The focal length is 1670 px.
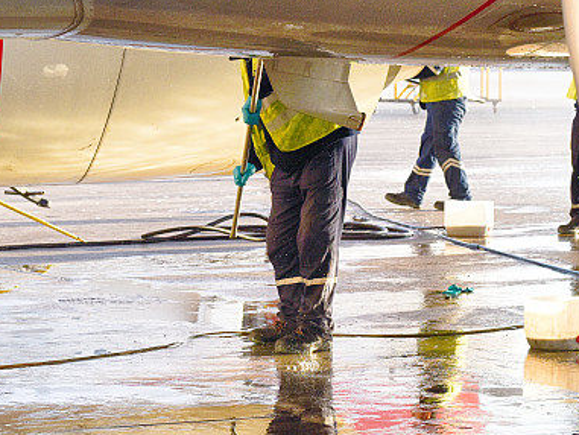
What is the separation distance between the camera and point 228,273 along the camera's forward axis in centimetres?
1050

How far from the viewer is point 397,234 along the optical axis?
12.8 m

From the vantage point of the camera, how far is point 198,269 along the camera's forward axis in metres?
10.7

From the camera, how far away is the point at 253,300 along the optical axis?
29.9 ft

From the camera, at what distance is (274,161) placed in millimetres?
7478

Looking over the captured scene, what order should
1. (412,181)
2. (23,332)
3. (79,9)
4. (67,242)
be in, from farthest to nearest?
1. (412,181)
2. (67,242)
3. (23,332)
4. (79,9)

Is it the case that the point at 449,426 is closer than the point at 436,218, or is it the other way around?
the point at 449,426

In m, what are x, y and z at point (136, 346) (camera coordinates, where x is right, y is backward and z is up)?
(-0.69, -7.52, -0.58)

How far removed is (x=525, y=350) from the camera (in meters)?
7.28

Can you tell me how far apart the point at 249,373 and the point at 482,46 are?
6.49 feet

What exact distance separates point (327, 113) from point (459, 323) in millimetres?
2021

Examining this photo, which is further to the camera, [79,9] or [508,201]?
[508,201]

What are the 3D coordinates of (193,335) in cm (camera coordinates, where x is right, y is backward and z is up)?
(-45, -783, -55)

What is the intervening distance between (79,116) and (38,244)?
2.26m

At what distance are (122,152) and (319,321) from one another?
379 centimetres

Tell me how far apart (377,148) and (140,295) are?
62.2ft

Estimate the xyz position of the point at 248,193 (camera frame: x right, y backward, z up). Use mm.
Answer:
(-446, -18299, 257)

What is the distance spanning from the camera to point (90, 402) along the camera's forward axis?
6107mm

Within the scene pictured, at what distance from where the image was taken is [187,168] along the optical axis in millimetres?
11483

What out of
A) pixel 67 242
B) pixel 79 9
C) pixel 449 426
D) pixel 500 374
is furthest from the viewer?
pixel 67 242

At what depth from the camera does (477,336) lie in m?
7.74

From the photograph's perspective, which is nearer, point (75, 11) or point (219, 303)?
point (75, 11)

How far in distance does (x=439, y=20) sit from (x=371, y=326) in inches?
130
